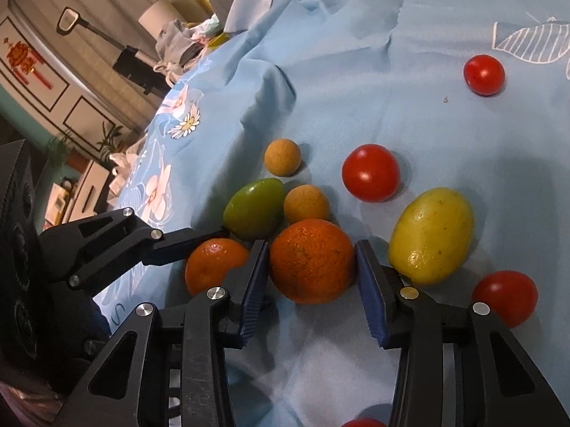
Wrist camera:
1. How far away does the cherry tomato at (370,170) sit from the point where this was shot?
0.121 m
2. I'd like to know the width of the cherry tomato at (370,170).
0.030 m
